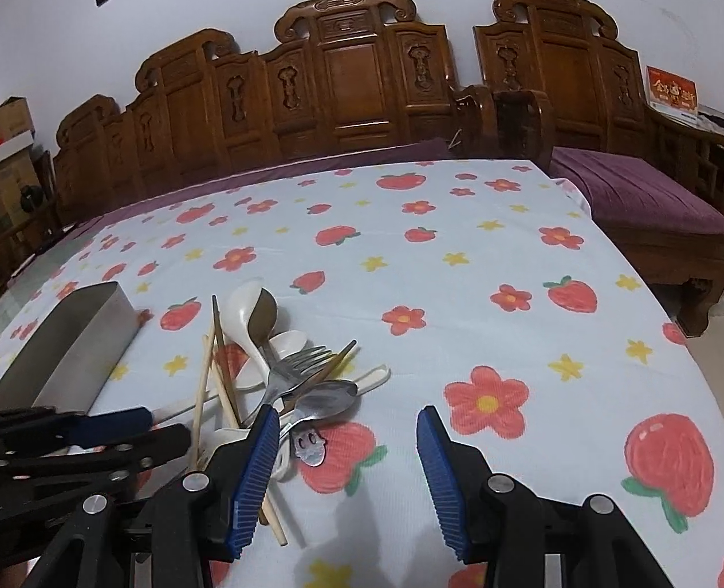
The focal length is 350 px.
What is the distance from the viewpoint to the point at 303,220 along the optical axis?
1.541ft

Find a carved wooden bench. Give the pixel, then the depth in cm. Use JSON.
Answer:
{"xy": [350, 86], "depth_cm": 111.6}

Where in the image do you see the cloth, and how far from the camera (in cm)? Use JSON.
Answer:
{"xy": [465, 263], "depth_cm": 33.0}

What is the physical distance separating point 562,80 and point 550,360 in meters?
1.278

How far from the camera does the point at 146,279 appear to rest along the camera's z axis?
0.424m

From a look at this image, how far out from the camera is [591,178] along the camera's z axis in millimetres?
706

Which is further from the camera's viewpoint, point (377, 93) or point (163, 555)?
point (377, 93)

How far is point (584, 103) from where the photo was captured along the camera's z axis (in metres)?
0.980

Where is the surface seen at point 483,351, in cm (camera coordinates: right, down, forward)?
(8.7, 3.9, 23.9)

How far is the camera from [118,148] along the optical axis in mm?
1304

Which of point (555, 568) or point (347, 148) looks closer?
point (555, 568)

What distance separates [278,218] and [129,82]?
1500mm

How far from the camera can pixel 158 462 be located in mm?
136

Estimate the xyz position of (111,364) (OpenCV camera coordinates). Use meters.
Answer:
(-0.246, 0.063, 0.278)

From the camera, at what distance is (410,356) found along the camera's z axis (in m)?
0.245

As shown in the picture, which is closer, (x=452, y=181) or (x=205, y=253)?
(x=205, y=253)

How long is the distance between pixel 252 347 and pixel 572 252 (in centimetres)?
32.3

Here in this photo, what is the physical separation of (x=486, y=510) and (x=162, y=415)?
0.239 m

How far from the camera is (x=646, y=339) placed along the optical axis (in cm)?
21.6
